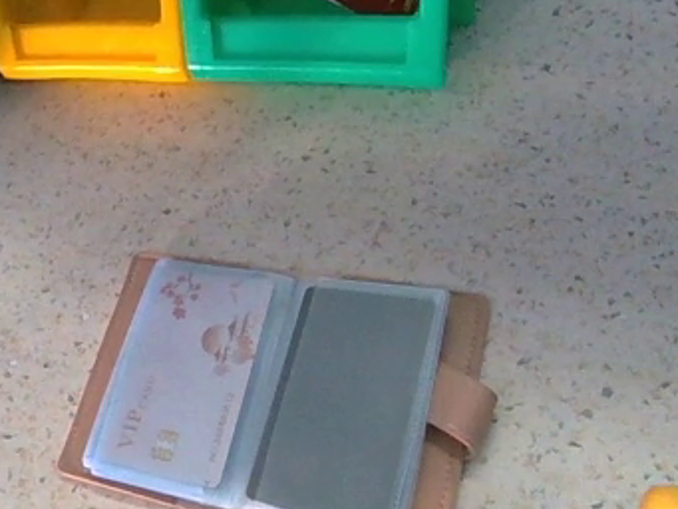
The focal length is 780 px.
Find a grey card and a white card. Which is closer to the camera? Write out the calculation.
Grey card: pixel (356, 402), depth ≈ 28.0 cm
White card: pixel (187, 372), depth ≈ 31.5 cm
Compare the depths: 28.0 < 31.5
Closer: grey card
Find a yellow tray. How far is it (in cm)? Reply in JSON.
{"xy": [78, 34], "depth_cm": 39.1}
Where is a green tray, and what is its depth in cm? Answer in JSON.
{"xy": [337, 44], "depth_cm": 33.1}
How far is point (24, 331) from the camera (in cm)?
37.2
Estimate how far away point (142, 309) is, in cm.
33.9
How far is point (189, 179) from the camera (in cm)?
37.9
